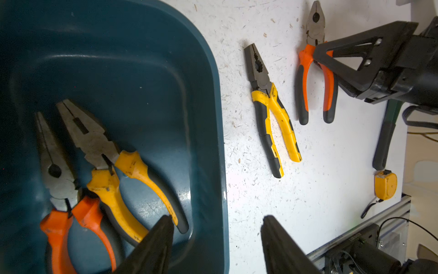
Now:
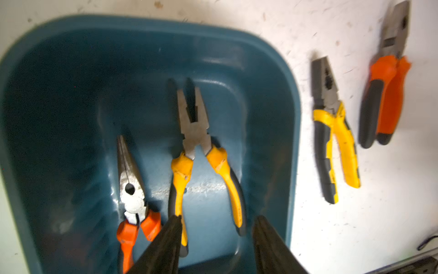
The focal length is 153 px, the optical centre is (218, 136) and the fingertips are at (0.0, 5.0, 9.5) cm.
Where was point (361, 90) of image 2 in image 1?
[291, 76]
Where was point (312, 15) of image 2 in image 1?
[240, 10]
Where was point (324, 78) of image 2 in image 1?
[255, 62]
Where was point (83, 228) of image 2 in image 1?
out of view
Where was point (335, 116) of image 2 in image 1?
[269, 95]
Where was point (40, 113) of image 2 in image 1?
out of view
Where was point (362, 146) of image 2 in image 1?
[300, 124]
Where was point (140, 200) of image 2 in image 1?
[69, 183]
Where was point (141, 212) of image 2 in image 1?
[72, 197]
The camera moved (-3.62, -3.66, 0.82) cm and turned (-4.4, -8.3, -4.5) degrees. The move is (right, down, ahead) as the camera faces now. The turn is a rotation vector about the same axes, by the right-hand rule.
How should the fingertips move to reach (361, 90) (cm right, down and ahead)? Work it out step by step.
Match in image 1: (291, 76)
Lens distortion: small
Without the rotation = (291, 76) rotated by (4.4, 8.3, 4.5) degrees = (329, 63)
Parallax in x = 329 − 361 = -32 px
Pixels from centre = 329 − 218 = 111 px
Depth = (focal length × move right − pixels from centre × move ahead) / parallax = (153 × (-3.62) − 111 × 0.82) / (-32) = (-553.86 − 91.02) / (-32) = -644.88 / (-32) = 20.2 cm
Right of the camera ≈ 19.0 cm
Down from the camera ≈ -5.6 cm
From the fingertips = (right, down, depth) − fingertips = (19.0, -5.6, 20.2) − (0.0, 5.0, 9.5) = (19.0, -10.6, 10.7) cm
Would the fingertips close on that exact spot? no
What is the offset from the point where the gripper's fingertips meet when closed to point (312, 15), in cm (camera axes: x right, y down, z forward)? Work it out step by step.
Match in image 1: (240, 10)
Lens distortion: small
Without the rotation = (240, 10) rotated by (4.4, 8.3, 4.5) degrees = (277, -13)
Parallax in x = 277 − 312 = -35 px
Pixels from centre = 277 − 218 = 59 px
Depth = (focal length × move right − pixels from centre × move ahead) / parallax = (153 × (-3.62) − 59 × 0.82) / (-35) = (-553.86 − 48.38) / (-35) = -602.24 / (-35) = 17.2 cm
Right of the camera ≈ 10.7 cm
Down from the camera ≈ -12.7 cm
From the fingertips = (right, down, depth) − fingertips = (10.7, -12.7, 17.2) − (0.0, 5.0, 9.5) = (10.7, -17.7, 7.7) cm
Would the fingertips close on that exact spot? no
